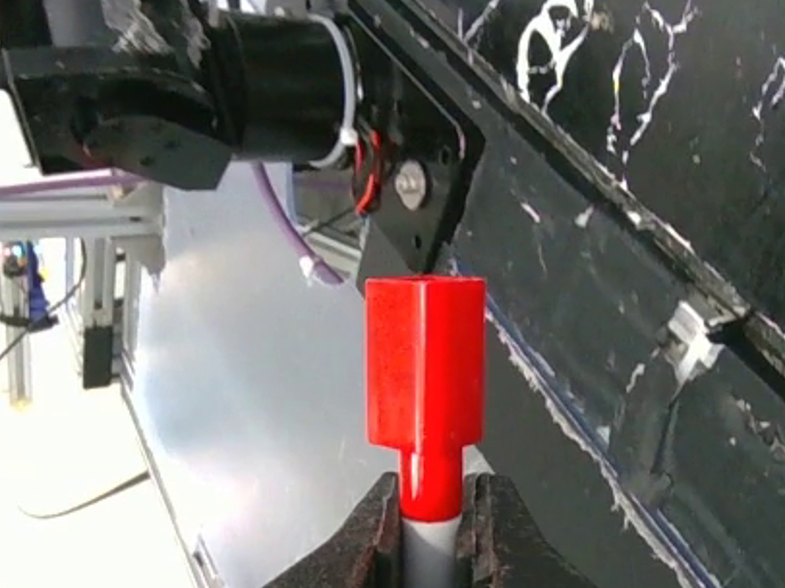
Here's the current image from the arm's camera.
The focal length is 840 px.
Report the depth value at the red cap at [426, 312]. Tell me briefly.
In this image, the depth of the red cap at [426, 312] is roughly 10.3cm.
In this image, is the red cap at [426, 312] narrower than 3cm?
yes
